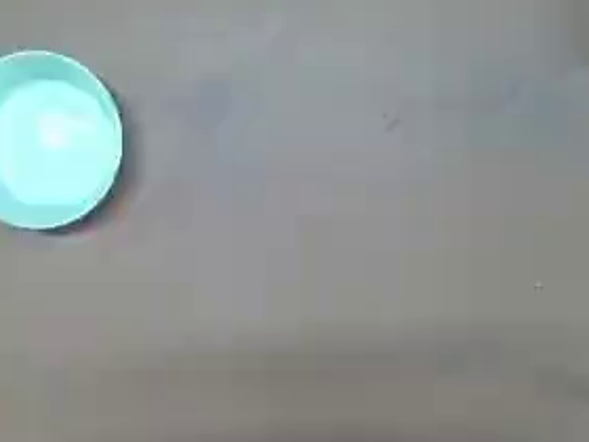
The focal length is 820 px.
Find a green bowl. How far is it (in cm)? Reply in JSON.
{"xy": [36, 127], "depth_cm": 59.4}
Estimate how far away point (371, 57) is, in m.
0.58
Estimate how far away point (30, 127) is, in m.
0.59
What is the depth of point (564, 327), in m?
0.60
